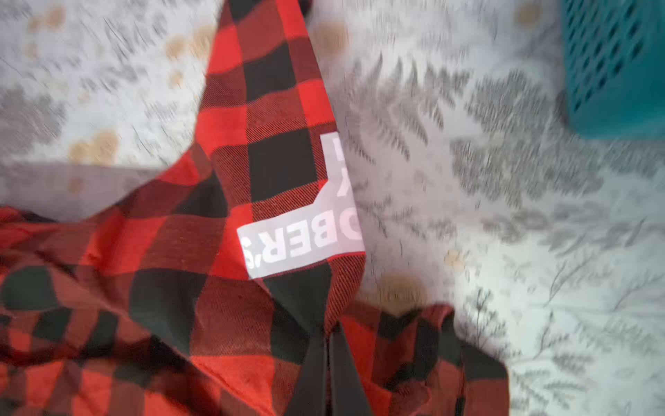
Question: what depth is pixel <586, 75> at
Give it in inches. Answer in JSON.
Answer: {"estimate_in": 6.1}

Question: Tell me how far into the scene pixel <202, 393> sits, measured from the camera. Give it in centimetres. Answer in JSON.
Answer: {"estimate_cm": 18.3}

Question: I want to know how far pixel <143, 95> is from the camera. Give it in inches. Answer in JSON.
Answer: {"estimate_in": 10.8}

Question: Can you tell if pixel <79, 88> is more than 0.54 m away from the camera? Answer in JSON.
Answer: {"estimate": false}

